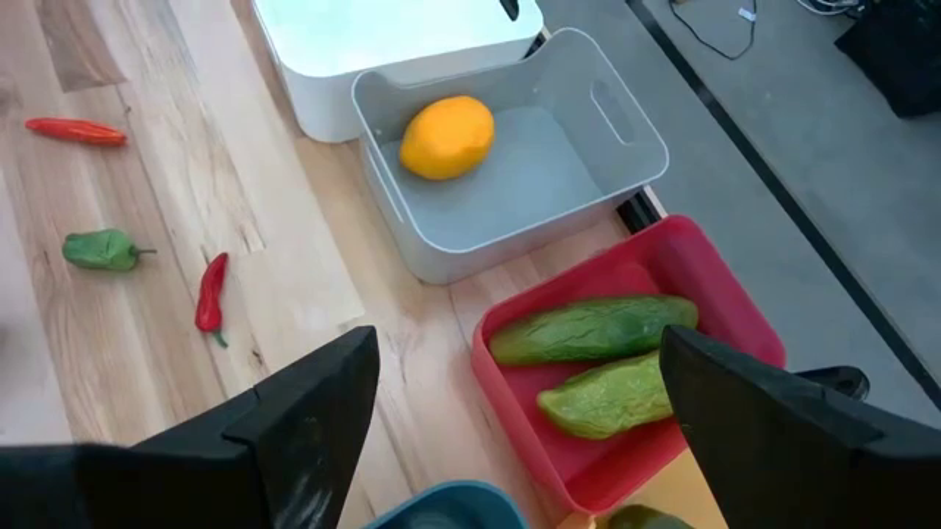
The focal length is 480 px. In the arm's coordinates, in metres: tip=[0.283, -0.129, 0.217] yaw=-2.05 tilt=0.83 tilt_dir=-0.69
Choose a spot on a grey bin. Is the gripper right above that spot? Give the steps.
Grey bin: at (515, 147)
Where the gripper would land: (414, 444)
Error right in the image ≈ 0.071 m
Error up in the image ≈ 0.237 m
Image right, in the arm's axes = (cos(yaw), sin(yaw)) = (cos(-2.05), sin(-2.05)) = (-0.461, -0.887)
Image up, in the arm's axes = (-sin(yaw), cos(yaw)) = (0.887, -0.461)
Move = error right * image right + error up * image up = 0.071 * (-0.461, -0.887) + 0.237 * (0.887, -0.461) = (0.177, -0.172) m
New position = tip + move = (0.283, -0.129) + (0.177, -0.172) = (0.460, -0.301) m
Length of the move = sqrt(0.177^2 + (-0.172)^2) = 0.247 m
Lined up (within 0.02 m)? 0.247 >= 0.02, so no
